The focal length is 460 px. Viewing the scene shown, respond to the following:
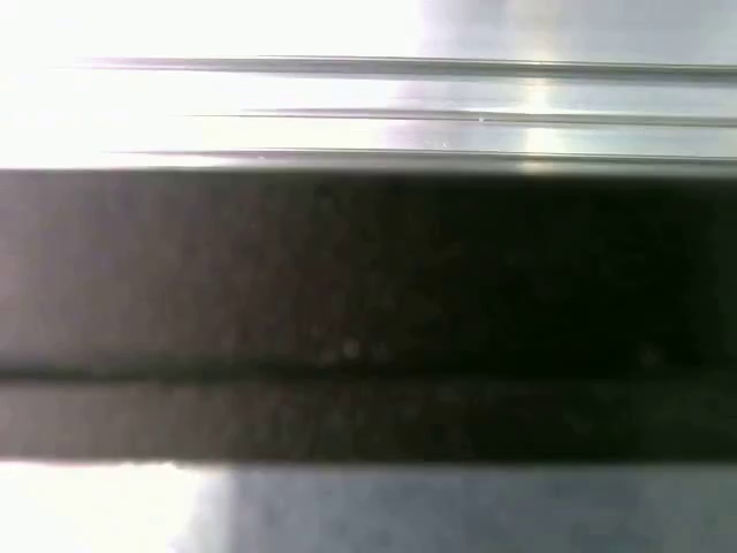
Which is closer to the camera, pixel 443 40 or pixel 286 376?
pixel 286 376

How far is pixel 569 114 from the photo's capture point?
0.637ft

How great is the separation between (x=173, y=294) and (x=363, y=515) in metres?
0.106

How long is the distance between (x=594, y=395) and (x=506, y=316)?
46 millimetres

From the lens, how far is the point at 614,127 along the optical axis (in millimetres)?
193

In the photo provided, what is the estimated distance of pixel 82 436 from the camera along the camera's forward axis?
16.7cm

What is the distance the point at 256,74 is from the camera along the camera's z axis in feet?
0.630

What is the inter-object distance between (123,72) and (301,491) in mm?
184

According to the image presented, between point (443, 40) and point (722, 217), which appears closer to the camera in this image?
point (722, 217)

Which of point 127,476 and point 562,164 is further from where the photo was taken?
point 562,164

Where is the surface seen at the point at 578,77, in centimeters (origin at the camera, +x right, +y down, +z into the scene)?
(9.1, -8.8, 19.4)

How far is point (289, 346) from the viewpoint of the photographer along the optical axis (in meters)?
0.168

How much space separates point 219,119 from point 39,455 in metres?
0.149

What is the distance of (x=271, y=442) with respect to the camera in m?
0.167

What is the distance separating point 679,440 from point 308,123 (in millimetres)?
192

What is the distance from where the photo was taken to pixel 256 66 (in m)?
0.192

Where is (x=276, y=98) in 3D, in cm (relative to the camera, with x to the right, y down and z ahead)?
(-3.8, -7.8, 19.3)

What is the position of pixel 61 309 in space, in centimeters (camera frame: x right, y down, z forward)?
(-11.5, 1.0, 17.0)

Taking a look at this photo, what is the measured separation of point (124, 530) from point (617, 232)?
0.696 ft

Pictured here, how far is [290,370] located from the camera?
168 millimetres

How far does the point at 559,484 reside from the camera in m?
0.168
